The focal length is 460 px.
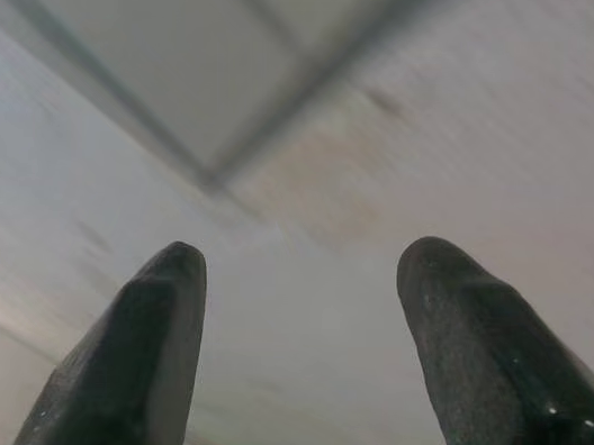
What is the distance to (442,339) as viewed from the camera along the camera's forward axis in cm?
8.1

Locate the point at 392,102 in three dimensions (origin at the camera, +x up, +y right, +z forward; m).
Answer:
(0.027, 0.021, 0.105)

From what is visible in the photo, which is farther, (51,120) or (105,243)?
(105,243)

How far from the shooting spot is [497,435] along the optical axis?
0.062 meters

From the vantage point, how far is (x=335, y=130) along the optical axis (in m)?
0.119

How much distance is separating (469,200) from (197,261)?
6.7 cm

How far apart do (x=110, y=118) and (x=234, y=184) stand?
0.047 m

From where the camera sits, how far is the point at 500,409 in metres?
0.061

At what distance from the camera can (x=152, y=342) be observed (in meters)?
0.061

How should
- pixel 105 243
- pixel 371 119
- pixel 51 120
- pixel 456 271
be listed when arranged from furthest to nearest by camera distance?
pixel 105 243 > pixel 51 120 > pixel 371 119 > pixel 456 271

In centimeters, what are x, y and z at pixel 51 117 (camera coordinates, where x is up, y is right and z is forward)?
(4.0, -9.4, 17.0)

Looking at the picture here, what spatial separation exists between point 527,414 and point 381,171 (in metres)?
0.075

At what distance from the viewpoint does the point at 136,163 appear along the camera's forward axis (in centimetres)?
16.8

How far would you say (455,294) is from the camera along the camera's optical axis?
7.7 cm

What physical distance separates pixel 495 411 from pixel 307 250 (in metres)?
0.108

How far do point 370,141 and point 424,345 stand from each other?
0.052 meters

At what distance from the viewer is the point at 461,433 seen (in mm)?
71

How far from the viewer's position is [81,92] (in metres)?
0.147

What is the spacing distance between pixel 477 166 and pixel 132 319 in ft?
0.266

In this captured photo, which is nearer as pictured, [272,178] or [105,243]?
[272,178]

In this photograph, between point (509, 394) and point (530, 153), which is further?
point (530, 153)

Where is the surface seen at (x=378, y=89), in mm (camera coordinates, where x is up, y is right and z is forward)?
(30, 18, 104)

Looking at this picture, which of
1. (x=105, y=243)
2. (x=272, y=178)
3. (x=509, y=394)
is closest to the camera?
(x=509, y=394)
